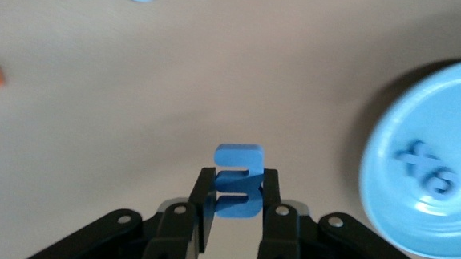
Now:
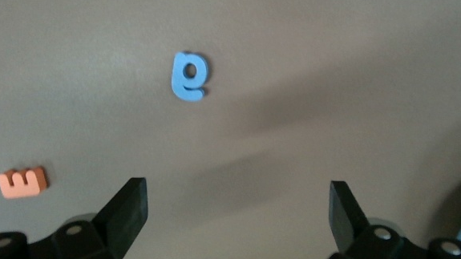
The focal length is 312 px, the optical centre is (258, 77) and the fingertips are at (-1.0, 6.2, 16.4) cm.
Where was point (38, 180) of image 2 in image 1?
out of view
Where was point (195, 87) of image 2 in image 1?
out of view
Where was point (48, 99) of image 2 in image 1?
out of view
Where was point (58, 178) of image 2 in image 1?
[15, 76]
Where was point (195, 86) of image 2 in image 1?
out of view
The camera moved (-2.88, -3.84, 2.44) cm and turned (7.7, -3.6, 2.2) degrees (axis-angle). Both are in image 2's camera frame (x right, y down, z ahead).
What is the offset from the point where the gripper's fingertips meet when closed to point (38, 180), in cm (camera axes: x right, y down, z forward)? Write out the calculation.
Same point in image 1: out of view, so can't triangulate
Estimated depth ≈ 23.9 cm
Right of the camera ≈ -17.0 cm
Down from the camera ≈ 8.0 cm
From the fingertips = (right, down, depth) - fingertips = (-17.0, 8.0, 23.9) - (-1.0, 6.2, 16.4) = (-16.0, 1.8, 7.5) cm
Is that point where the fingertips would close? no
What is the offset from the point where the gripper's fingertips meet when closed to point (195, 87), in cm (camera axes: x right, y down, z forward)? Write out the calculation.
Same point in image 1: out of view, so can't triangulate
Estimated depth ≈ 21.9 cm
Right of the camera = (x - centre x) × depth / focal length = (195 - 258) × 21.9 / 312 = -4.4 cm
Down from the camera = (y - centre y) × depth / focal length = (87 - 77) × 21.9 / 312 = 0.7 cm
From the fingertips = (right, down, depth) - fingertips = (-4.4, 0.7, 21.9) - (-1.0, 6.2, 16.4) = (-3.4, -5.5, 5.5) cm
Is that point where the fingertips would close? no
